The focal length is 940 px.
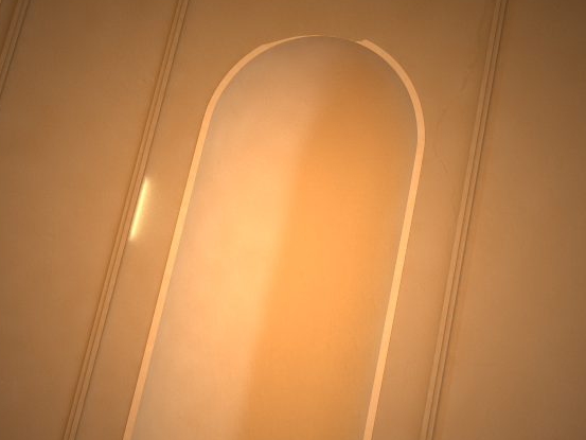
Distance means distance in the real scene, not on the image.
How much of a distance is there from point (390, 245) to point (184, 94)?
1.10 metres

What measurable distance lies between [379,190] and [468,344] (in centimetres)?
95

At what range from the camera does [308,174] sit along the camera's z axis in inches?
176

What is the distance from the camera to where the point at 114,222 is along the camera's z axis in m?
3.92

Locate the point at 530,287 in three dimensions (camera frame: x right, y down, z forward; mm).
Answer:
(910, 261, 3607)

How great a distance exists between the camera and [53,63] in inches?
159

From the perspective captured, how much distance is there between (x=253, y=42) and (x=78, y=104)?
0.81 m

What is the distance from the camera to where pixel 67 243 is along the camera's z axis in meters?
3.87

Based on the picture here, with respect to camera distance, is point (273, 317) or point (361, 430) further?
point (273, 317)

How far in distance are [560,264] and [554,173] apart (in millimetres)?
379

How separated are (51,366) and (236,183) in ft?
3.90

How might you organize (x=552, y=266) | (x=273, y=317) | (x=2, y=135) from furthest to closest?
(x=273, y=317) → (x=2, y=135) → (x=552, y=266)

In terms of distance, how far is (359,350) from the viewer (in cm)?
402

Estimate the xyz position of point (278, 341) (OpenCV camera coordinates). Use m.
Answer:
(-0.07, 0.55, 4.24)

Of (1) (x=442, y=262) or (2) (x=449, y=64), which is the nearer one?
(1) (x=442, y=262)

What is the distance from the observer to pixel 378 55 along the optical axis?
4130 mm

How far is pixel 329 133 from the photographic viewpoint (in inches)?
176

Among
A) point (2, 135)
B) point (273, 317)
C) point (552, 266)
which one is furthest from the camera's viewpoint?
point (273, 317)

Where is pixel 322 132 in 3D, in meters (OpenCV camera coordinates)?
(0.14, -0.41, 4.48)

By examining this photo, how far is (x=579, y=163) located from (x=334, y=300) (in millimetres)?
1218

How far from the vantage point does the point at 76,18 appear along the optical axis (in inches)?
162

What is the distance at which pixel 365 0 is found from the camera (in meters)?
4.21

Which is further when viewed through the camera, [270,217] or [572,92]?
[270,217]
